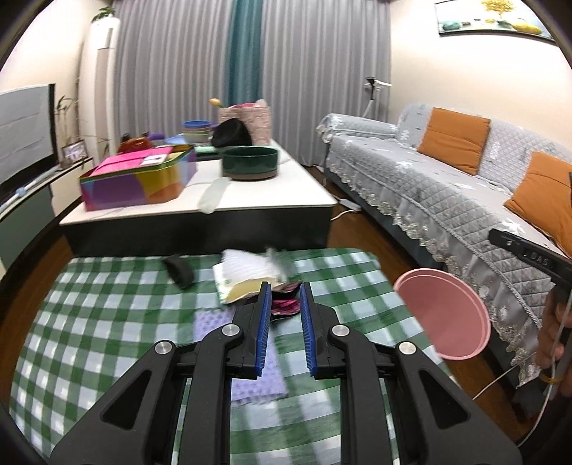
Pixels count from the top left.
Query: At what distance from the camera does point [304, 143] appear in metres? Just the number.
Result: 2.161
Query: Give the depth of point [303, 117] relative to the camera. Measure in metres. Just the number.
Result: 2.015
Query: Is point [259, 270] nearer to the camera than point [225, 202], or the other way round?
Result: point [259, 270]
Query: What is the distance between point [110, 249] and point [303, 117], measured point to point in metres? Just the number.
Result: 2.126
Query: What distance is point [381, 113] from the camera at in metres? Just the number.
Result: 2.017
Query: what depth is point [151, 389] at
Measure in metres. Just the number.
Result: 0.044
Query: Point [110, 249]: less than 0.15m from camera? Reply YES or NO.
Result: NO
Query: Estimate how far point [381, 113] lies from point [259, 270] in the physical scene. Measure in metres. Just the number.
Result: 2.454
